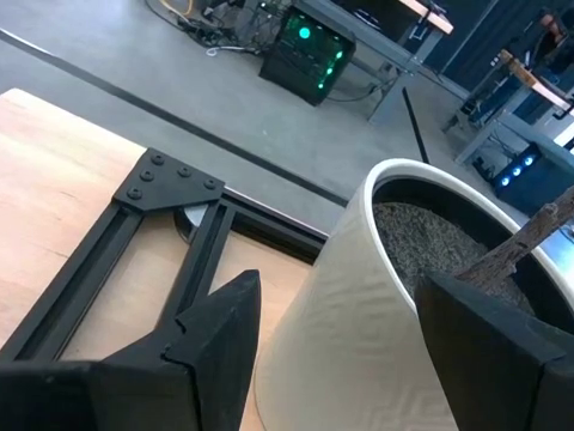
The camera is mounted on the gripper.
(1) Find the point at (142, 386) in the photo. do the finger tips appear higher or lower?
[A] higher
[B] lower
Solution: [A]
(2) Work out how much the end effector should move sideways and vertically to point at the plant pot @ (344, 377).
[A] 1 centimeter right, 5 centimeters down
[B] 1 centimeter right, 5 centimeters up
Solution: [A]
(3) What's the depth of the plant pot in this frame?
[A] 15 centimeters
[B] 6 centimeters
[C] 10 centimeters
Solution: [A]
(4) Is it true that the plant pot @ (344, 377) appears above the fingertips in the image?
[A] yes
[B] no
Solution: [B]
